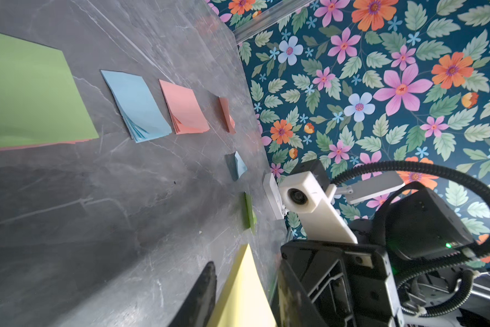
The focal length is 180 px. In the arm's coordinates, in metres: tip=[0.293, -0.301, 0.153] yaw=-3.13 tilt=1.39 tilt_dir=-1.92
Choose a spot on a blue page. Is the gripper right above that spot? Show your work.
Blue page: pixel (147, 124)
Going straight down, the gripper lands at: (236, 271)
Gap right in the picture ~ -0.029 m
Gap up in the picture ~ 0.148 m
Picture right, in the arm's axes = (cos(yaw), sin(yaw)) = (cos(-3.13), sin(-3.13)) = (-1.000, -0.012)
Picture up, in the arm's axes = (-sin(yaw), cos(yaw)) = (0.012, -1.000)
Move = gap right * picture right + gap up * picture up = -0.029 * (-1.000, -0.012) + 0.148 * (0.012, -1.000) = (0.031, -0.148) m
Target = tip + move = (0.293, -0.301) + (0.031, -0.148) = (0.324, -0.449) m
Length of the move = sqrt(0.031**2 + (-0.148)**2) = 0.151 m
Lined up (within 0.02 m)? 0.151 >= 0.02, so no
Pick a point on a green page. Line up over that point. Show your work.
Green page: pixel (41, 110)
Going straight down, the gripper lands at: (236, 271)
Gap right in the picture ~ -0.095 m
Gap up in the picture ~ 0.094 m
Picture right, in the arm's axes = (cos(yaw), sin(yaw)) = (cos(-3.13), sin(-3.13)) = (-1.000, -0.012)
Picture up, in the arm's axes = (-sin(yaw), cos(yaw)) = (0.012, -1.000)
Move = gap right * picture right + gap up * picture up = -0.095 * (-1.000, -0.012) + 0.094 * (0.012, -1.000) = (0.096, -0.093) m
Target = tip + move = (0.293, -0.301) + (0.096, -0.093) = (0.389, -0.394) m
Length of the move = sqrt(0.096**2 + (-0.093)**2) = 0.134 m
Lined up before the move (within 0.02 m)? 0.134 >= 0.02, so no
